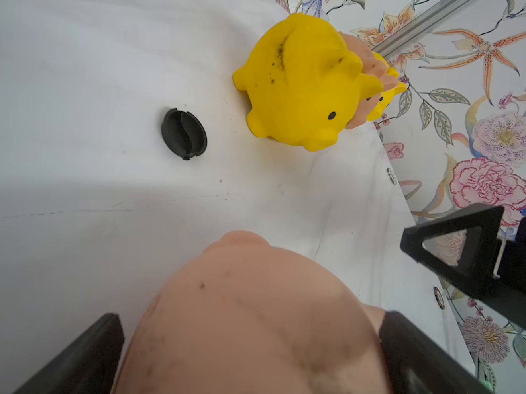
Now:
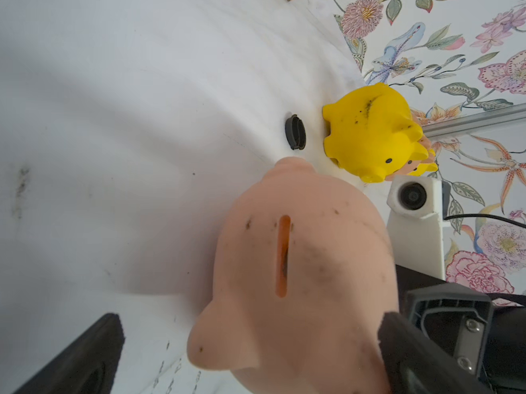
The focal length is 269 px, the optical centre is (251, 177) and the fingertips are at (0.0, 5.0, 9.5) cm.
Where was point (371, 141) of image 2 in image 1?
[299, 99]
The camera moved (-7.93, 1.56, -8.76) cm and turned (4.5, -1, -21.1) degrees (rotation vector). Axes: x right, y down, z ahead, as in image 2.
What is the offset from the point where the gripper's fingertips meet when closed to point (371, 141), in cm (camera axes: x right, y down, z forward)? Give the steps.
Same point in image 1: (299, 99)
Lens distortion: small
Without the rotation = (299, 99) rotated by (-4.5, 1, 21.1) degrees = (324, 144)
Parallax in x = 324 - 371 = -47 px
Pixels from centre = 324 - 251 = 73 px
Depth = (focal length × move right - pixels from centre × move ahead) / parallax = (269 × (-7.93) - 73 × (-8.76)) / (-47) = (-2133.17 - (-639.48)) / (-47) = -1493.69 / (-47) = 31.8 cm
Right of the camera ≈ 14.1 cm
Down from the camera ≈ -4.0 cm
From the fingertips = (right, down, depth) - fingertips = (14.1, -4.0, 31.8) - (0.0, 5.0, 9.5) = (14.1, -9.0, 22.3) cm
Is that point where the fingertips would close? no
